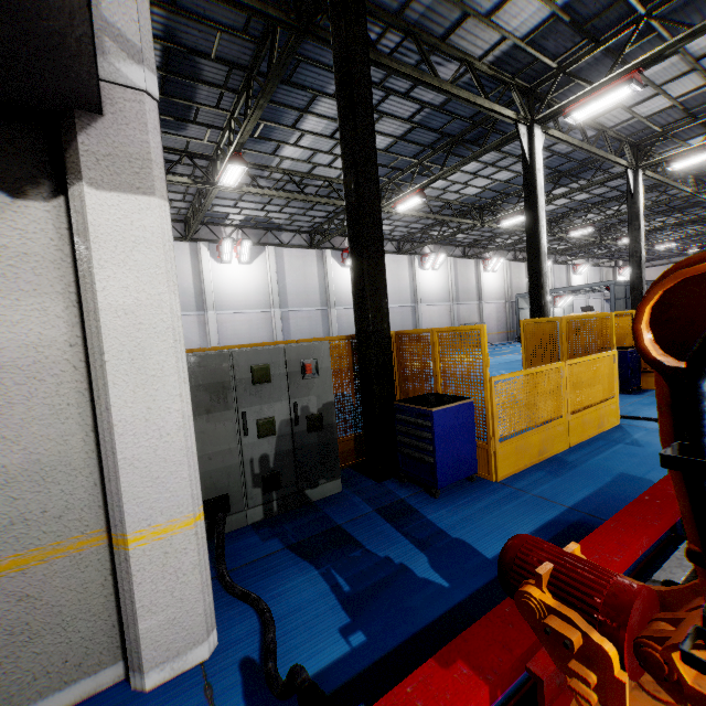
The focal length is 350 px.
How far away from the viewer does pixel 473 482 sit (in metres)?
5.07

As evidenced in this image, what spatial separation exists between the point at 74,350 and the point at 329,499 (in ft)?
11.9

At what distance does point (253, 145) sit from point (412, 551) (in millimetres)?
13596

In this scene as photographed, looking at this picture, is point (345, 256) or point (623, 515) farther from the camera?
point (345, 256)

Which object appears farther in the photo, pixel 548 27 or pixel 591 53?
pixel 591 53

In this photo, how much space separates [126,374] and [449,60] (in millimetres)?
11215

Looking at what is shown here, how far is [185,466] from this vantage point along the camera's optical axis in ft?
8.23

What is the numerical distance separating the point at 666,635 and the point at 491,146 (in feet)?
45.0

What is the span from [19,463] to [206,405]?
6.43ft

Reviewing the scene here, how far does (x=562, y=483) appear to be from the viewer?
482 cm

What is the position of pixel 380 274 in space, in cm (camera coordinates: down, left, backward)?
(-124, -42, -555)

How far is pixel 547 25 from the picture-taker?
8.34m

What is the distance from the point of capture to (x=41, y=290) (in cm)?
225

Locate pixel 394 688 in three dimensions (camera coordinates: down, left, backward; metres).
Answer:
(1.58, -0.19, -1.66)

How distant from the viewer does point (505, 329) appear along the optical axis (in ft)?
114

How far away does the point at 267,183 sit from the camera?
1573 centimetres

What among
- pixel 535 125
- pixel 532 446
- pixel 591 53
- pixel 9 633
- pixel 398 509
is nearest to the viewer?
pixel 9 633

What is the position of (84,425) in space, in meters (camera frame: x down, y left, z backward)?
(0.48, 1.80, -2.37)

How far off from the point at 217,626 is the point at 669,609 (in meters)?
3.04

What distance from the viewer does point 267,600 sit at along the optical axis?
3.12 metres

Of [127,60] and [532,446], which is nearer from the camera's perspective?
[127,60]

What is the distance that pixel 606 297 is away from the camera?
45.2 metres

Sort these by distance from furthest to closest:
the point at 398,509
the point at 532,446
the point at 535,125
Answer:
the point at 535,125, the point at 532,446, the point at 398,509
